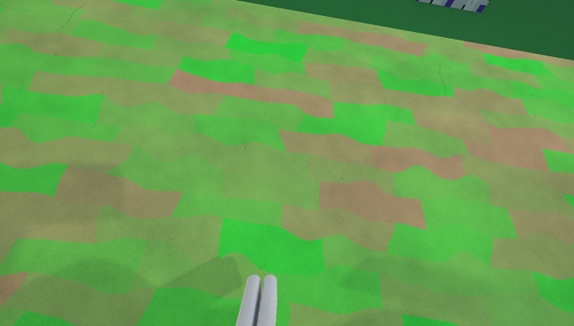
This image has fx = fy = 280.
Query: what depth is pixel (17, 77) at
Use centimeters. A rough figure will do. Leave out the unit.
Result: 18
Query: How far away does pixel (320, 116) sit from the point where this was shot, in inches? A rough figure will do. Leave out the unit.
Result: 8
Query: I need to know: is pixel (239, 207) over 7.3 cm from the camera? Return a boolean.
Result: True
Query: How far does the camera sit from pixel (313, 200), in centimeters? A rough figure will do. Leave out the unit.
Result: 16
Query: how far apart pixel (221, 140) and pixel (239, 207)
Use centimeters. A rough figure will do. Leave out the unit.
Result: 5
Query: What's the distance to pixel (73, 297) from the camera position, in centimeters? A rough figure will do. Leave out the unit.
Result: 12
